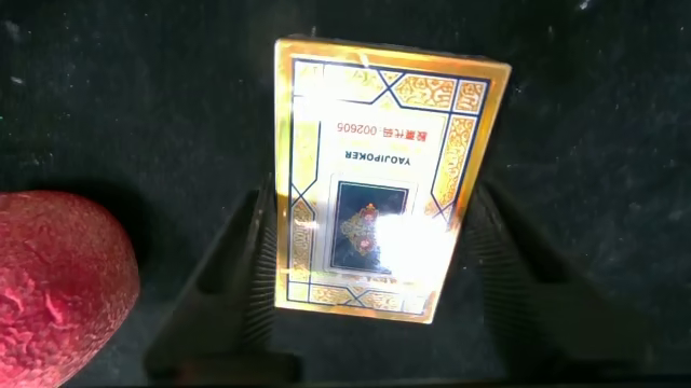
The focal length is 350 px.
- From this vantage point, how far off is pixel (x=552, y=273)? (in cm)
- Approximately 8.4 cm.
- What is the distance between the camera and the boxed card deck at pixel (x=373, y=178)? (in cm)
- I'd estimate 10.7 cm.
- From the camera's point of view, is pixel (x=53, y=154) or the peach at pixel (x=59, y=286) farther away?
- Pixel (x=53, y=154) is more distant.
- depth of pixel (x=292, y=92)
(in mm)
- The depth is 96 mm.
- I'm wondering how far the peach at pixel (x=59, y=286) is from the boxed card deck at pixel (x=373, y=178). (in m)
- About 0.098 m apart.
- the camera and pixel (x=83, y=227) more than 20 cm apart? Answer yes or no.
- no
